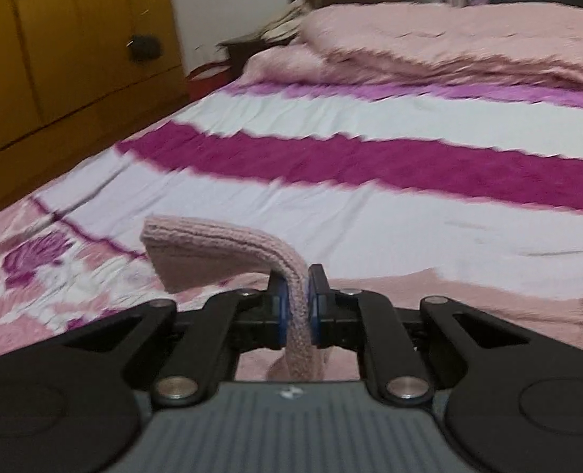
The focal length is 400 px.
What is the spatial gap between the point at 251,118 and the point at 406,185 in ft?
1.556

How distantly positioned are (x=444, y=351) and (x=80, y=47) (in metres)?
2.370

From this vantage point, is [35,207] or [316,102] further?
[316,102]

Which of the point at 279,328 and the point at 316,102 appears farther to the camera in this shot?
the point at 316,102

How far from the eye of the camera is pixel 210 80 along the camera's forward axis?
198.9 cm

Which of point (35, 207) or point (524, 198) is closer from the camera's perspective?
point (524, 198)

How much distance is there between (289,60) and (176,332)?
3.766 feet

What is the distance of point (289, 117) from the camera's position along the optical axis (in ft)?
2.772

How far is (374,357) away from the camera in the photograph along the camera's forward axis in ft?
0.228

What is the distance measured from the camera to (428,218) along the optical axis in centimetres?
44.6

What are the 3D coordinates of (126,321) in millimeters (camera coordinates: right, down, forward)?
(-37, 20, 83)

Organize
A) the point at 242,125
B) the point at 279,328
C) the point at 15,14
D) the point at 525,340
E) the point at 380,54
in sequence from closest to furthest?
the point at 525,340, the point at 279,328, the point at 242,125, the point at 380,54, the point at 15,14

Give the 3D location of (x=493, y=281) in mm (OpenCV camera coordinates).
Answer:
(192, 49, 344)

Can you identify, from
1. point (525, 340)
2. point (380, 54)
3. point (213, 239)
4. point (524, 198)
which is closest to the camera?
point (525, 340)

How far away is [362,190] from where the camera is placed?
51.4cm

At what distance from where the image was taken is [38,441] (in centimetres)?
4.2

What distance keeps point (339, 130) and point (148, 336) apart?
702 mm

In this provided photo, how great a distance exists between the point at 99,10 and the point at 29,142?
87.3 cm

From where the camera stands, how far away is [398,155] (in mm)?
603

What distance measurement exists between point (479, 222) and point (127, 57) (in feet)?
7.747

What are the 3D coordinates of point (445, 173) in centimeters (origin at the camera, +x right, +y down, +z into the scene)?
(22.2, -8.6, 53.3)

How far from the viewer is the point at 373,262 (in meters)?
0.401

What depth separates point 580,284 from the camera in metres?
0.309
